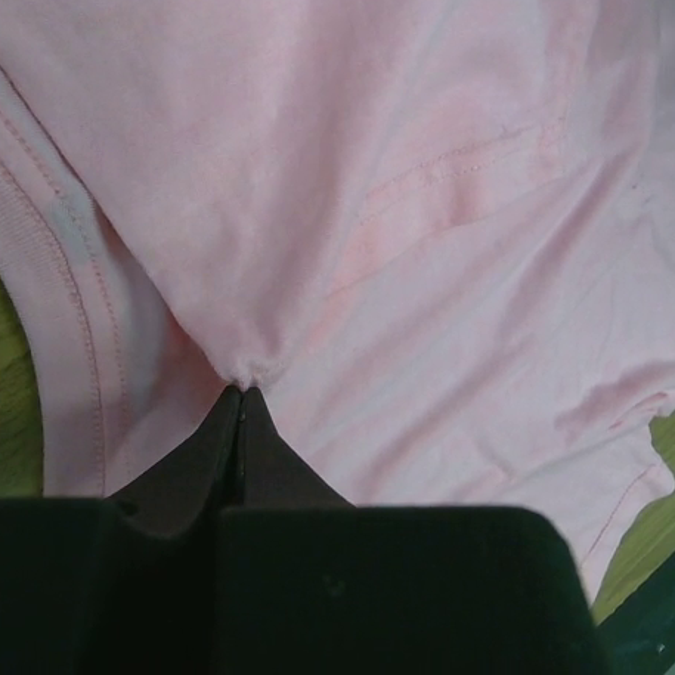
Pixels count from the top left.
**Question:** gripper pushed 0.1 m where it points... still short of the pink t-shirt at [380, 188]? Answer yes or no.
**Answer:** no

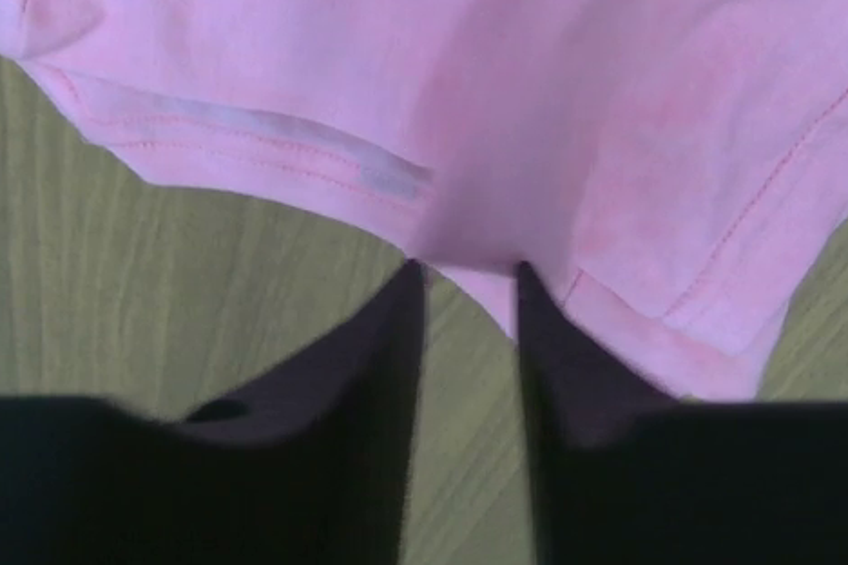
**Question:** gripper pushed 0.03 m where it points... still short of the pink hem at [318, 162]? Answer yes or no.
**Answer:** yes

